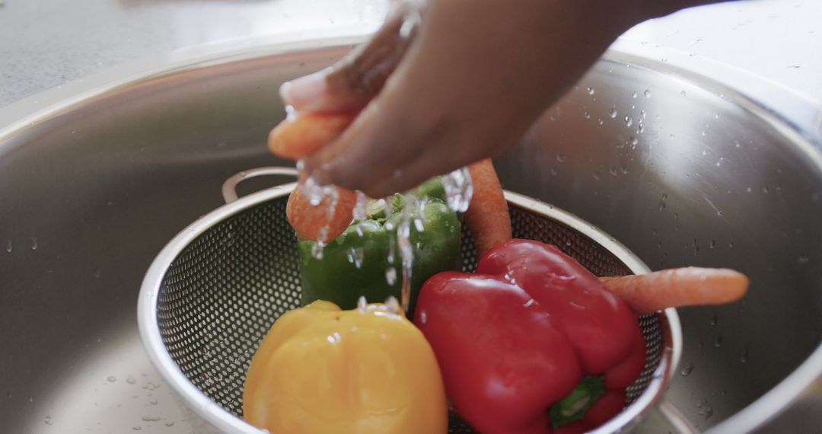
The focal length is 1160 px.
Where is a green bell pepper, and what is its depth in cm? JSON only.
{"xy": [380, 252], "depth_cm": 58.8}
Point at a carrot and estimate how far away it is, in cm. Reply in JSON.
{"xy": [678, 288], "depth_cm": 52.4}
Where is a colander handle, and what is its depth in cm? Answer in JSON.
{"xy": [253, 173], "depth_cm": 65.9}
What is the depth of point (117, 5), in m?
0.818
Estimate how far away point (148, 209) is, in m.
0.658
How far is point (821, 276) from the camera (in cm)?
55.3
